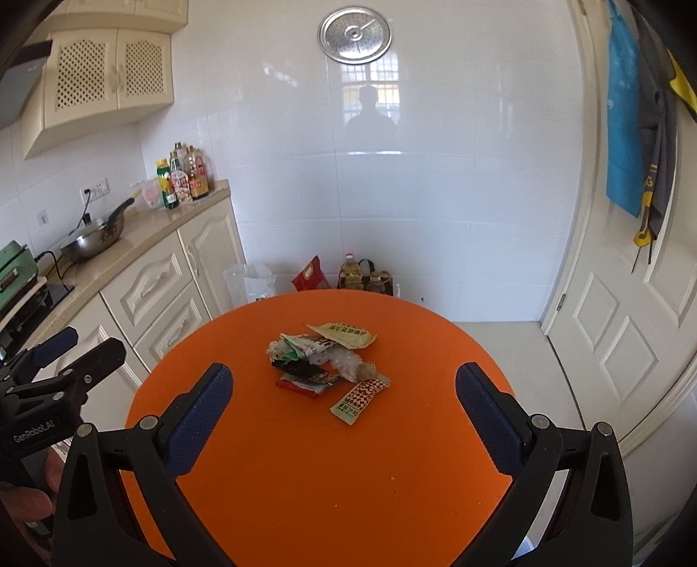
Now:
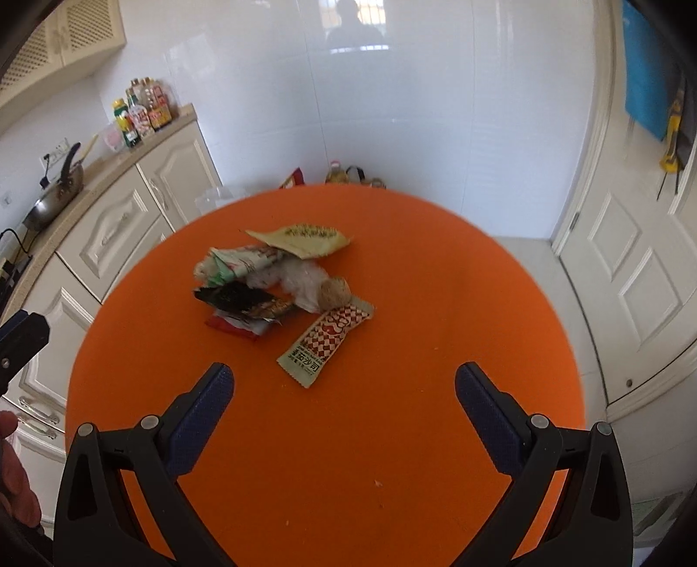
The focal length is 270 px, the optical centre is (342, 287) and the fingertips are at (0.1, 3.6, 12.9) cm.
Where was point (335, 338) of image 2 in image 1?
[367, 397]
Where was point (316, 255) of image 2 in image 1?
[356, 347]
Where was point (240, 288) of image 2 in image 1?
[303, 363]
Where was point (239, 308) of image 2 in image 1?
[306, 376]
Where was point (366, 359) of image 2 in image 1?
[385, 409]
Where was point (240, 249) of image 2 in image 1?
[299, 336]
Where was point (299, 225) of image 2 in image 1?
[340, 324]
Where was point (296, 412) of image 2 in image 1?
[343, 438]
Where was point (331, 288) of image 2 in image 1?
[365, 368]
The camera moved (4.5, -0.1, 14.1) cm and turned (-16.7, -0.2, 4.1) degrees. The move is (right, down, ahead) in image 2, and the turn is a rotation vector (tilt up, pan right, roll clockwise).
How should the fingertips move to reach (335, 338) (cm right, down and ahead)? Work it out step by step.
Same point in image 1: (367, 397)
Lens distortion: too large to triangulate
Estimated depth: about 20.4 cm
Right of the camera = (x - centre x) * depth / focal length = (335 - 342) * 20.4 / 270 = -0.5 cm
Down from the camera = (y - centre y) * depth / focal length = (338 - 287) * 20.4 / 270 = 3.9 cm
Offset = (right, down, depth) - fingertips = (-0.5, 3.9, 20.4) - (0.1, 3.6, 12.9) = (-0.6, 0.3, 7.5) cm
Would closing now pinch that exact spot? no
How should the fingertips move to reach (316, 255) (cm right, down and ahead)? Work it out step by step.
Same point in image 1: (356, 347)
Lens distortion: small
With the camera's turn undone = (356, 347) rotated by (16.7, 0.2, -4.1) degrees = (358, 266)
Parallax in x = 358 - 316 = 42 px
Pixels from centre = 358 - 342 = 16 px
Depth = (focal length * move right - pixels from centre * move ahead) / parallax = (270 * 4.5 - 16 * 14.1) / 42 = (1215 - 225.6) / 42 = 989.4 / 42 = 23.6 cm
Right of the camera = (x - centre x) * depth / focal length = (316 - 342) * 23.6 / 270 = -2.3 cm
Down from the camera = (y - centre y) * depth / focal length = (255 - 287) * 23.6 / 270 = -2.8 cm
Offset = (right, down, depth) - fingertips = (-2.3, -2.8, 23.6) - (0.1, 3.6, 12.9) = (-2.4, -6.4, 10.7) cm
Would closing now pinch that exact spot? no
